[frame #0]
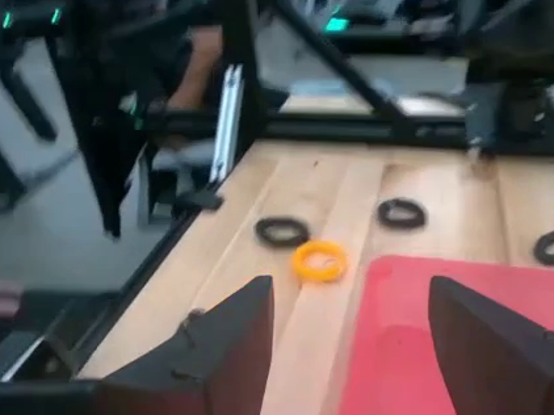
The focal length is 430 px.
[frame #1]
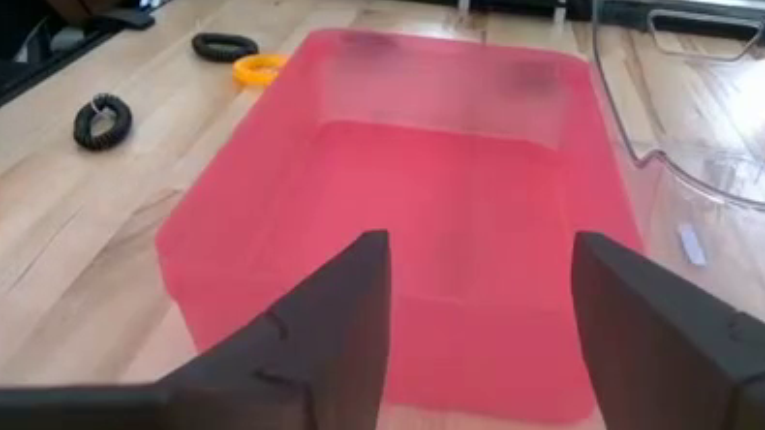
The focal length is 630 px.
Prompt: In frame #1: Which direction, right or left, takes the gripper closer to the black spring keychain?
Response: Left.

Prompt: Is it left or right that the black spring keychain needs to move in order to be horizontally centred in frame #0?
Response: Left.

